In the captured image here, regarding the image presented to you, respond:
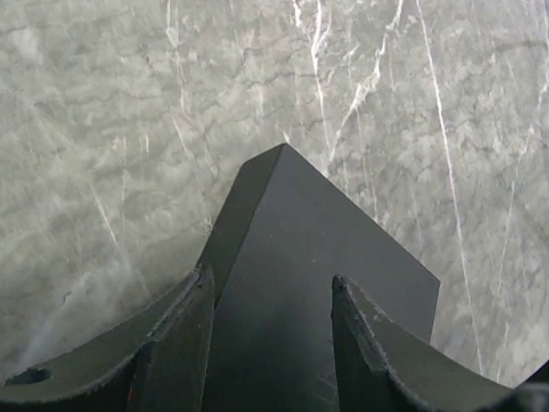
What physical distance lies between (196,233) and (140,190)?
0.080 feet

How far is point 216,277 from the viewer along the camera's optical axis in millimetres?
159

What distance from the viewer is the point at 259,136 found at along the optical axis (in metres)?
0.21

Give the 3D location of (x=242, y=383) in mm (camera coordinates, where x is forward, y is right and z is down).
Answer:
(146, -9, 50)

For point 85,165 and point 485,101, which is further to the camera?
point 485,101

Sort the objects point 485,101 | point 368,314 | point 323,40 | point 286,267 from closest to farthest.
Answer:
point 368,314, point 286,267, point 323,40, point 485,101

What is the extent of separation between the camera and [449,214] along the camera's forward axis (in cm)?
29.4

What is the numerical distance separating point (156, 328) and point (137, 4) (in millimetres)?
135

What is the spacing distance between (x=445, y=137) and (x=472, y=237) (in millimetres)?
62

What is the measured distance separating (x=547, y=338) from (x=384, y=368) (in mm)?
311

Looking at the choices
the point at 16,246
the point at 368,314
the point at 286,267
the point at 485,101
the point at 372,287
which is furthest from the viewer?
the point at 485,101

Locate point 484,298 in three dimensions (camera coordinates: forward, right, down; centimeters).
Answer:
(29.6, 12.2, 5.4)

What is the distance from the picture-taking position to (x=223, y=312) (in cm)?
14.9

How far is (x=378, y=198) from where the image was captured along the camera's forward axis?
254 millimetres

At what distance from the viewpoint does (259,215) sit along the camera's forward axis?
167 millimetres

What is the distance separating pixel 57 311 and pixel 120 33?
9.7 centimetres

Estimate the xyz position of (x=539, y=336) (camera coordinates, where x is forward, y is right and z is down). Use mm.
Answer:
(329, 173, 86)

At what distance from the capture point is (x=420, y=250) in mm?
266

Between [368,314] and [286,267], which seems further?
[286,267]

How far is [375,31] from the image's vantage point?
291mm

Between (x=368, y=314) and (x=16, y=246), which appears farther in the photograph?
(x=16, y=246)

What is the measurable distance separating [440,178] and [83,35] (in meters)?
0.20

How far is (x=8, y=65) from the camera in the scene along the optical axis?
155mm
